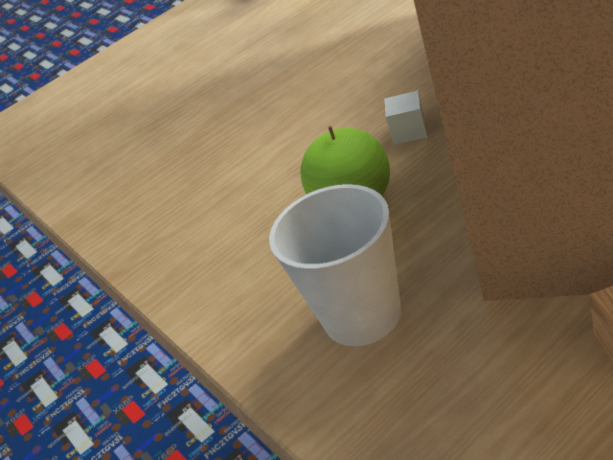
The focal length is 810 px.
Ranking the cup at (x=351, y=282) and the cube at (x=405, y=118) by distance from the camera, which comes out farther? Answer in JSON. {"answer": "cube"}
What depth does the camera see point (x=503, y=92) at? Measure in meters. Answer in JSON. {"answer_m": 0.376}
How far away does point (x=43, y=445) sit from the point where this was shot? Measure in meters. Answer in JSON. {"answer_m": 1.696}
Depth of point (x=185, y=343) from the viewer? Measure in meters. Answer in JSON. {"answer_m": 0.520}
Find the distance between point (x=293, y=304) and the camera. Measure in meters. Answer in JSON. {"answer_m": 0.518}
From the cube at (x=405, y=118), how far is the cup at (x=351, y=282)? Measure in meters. Answer in JSON. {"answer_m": 0.210}
Which object has the greater depth, point (x=517, y=110) or point (x=314, y=252)? Answer in JSON. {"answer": "point (x=314, y=252)"}
